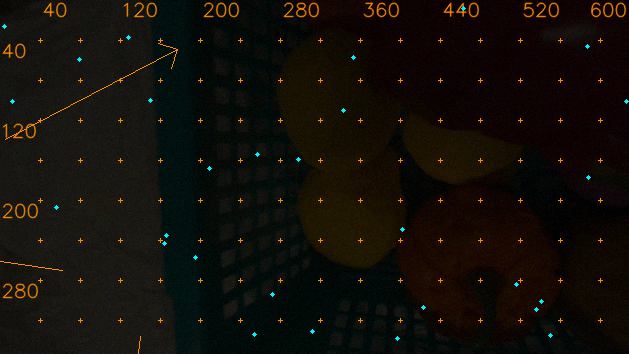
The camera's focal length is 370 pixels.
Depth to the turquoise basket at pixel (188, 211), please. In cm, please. In camera coordinates, the turquoise basket at pixel (188, 211) has a depth of 14.0 centimetres.
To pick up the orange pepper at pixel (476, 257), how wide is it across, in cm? The real-world width of the orange pepper at pixel (476, 257) is close to 6.4 centimetres.
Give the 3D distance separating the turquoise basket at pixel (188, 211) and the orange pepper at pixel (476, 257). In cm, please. The real-world distance between the turquoise basket at pixel (188, 211) and the orange pepper at pixel (476, 257) is approximately 11.9 centimetres.
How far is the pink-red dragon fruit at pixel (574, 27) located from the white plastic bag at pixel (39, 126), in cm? The distance of the pink-red dragon fruit at pixel (574, 27) from the white plastic bag at pixel (39, 126) is about 19.4 centimetres.
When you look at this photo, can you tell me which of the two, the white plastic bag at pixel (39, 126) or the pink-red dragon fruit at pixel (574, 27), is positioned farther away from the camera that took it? Given the white plastic bag at pixel (39, 126) and the pink-red dragon fruit at pixel (574, 27), the farther one from the lens is the white plastic bag.
